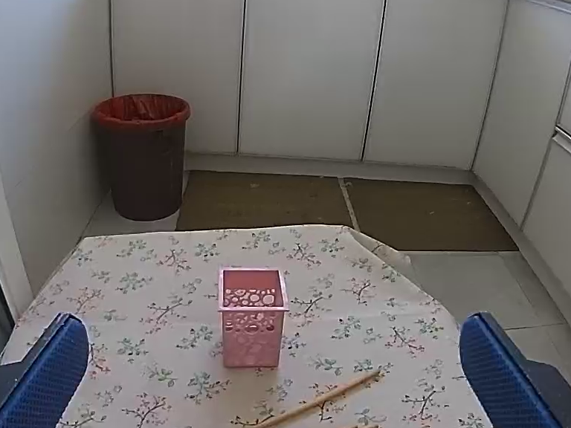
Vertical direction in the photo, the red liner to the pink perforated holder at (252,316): down.
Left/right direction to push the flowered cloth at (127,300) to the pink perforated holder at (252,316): right.
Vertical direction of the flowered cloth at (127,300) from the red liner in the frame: down
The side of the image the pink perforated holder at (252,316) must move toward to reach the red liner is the left.
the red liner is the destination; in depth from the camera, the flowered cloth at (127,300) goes farther
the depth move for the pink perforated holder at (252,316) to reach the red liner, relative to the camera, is farther
